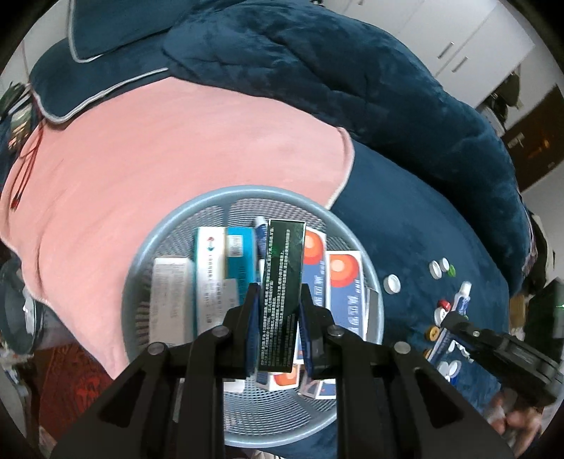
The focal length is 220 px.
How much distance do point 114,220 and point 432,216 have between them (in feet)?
2.152

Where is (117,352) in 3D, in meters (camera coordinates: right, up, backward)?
(-0.189, -0.134, -0.169)

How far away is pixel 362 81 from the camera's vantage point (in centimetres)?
38.1

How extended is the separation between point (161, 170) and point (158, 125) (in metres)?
0.105

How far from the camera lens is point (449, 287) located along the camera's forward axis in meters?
0.384

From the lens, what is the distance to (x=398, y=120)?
16.02 inches

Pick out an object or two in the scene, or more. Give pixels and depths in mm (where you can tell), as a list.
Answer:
- dark blue quilt [405, 148]: 447 mm
- dark green box [282, 293]: 105 mm
- pink blanket [158, 148]: 275 mm
- round blue mesh basket [140, 261]

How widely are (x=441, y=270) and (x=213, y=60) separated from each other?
711 mm

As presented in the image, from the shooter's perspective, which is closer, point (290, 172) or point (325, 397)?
point (325, 397)

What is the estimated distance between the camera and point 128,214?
225mm

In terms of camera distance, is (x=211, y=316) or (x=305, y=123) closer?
(x=211, y=316)

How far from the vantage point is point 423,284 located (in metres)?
0.350

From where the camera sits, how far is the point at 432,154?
429mm

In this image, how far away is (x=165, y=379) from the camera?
0.053 metres

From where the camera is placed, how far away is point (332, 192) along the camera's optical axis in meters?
0.361

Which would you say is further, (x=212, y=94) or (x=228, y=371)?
(x=212, y=94)

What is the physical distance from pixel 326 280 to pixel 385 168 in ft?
1.324

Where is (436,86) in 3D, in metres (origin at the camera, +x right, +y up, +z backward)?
(0.385, 0.370, -0.337)
